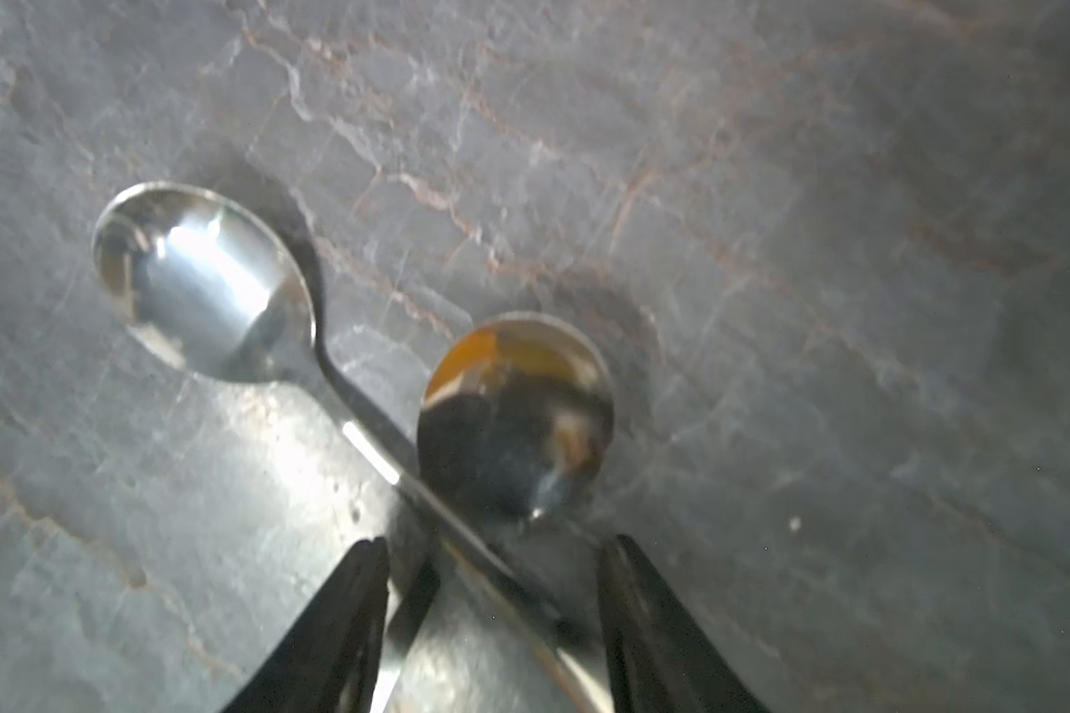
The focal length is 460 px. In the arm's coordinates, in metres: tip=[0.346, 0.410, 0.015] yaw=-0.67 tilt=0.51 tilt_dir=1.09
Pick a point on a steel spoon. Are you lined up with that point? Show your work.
Steel spoon: pixel (200, 275)
Going straight down, the gripper lands at: (497, 551)
Error right in the image ~ -0.059 m
Error up in the image ~ 0.054 m
Image right, in the arm's axes = (cos(yaw), sin(yaw)) = (cos(-0.67), sin(-0.67)) = (0.784, -0.621)
Image up, in the arm's axes = (-sin(yaw), cos(yaw)) = (0.621, 0.784)
Move = error right * image right + error up * image up = -0.059 * (0.784, -0.621) + 0.054 * (0.621, 0.784) = (-0.013, 0.079) m
New position = tip + move = (0.346, 0.410) + (-0.013, 0.079) = (0.333, 0.489) m
Distance to move = sqrt((-0.013)**2 + 0.079**2) = 0.080 m
Lined up (within 0.02 m)? 0.080 >= 0.02, so no
